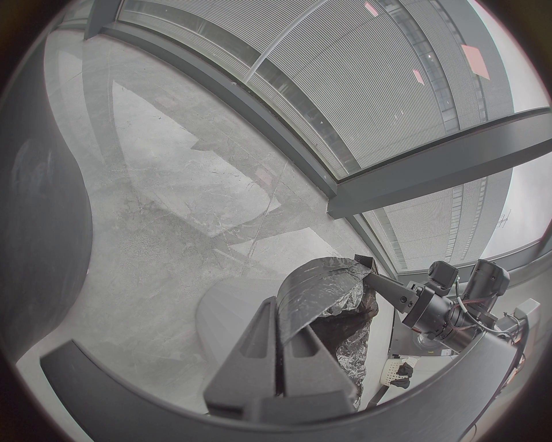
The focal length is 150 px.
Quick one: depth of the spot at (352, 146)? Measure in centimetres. 49.0 cm
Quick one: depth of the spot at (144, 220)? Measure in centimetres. 22.3 cm
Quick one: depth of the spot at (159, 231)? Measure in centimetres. 23.9 cm
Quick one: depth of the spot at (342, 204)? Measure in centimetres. 57.9 cm
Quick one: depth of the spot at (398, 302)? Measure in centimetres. 12.5 cm
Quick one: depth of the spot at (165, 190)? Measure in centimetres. 25.8 cm
